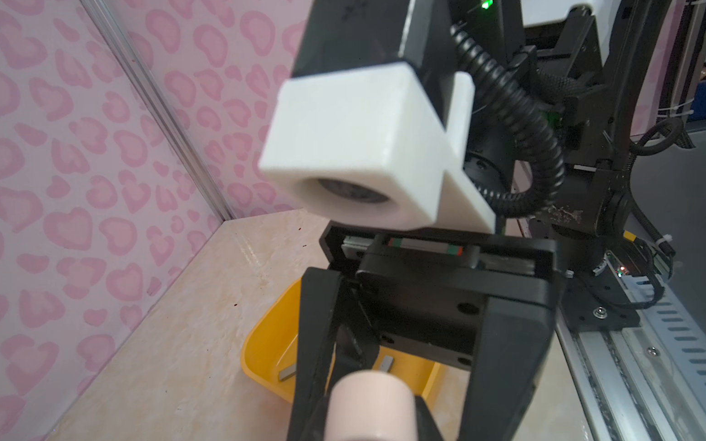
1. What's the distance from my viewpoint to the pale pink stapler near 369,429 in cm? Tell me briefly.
Close to 6.1cm.
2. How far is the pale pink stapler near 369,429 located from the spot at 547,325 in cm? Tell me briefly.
About 6.2cm.
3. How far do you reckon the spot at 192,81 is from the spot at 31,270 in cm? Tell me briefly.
About 44.2cm.
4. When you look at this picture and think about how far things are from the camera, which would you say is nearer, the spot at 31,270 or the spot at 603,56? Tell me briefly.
Should be the spot at 603,56.
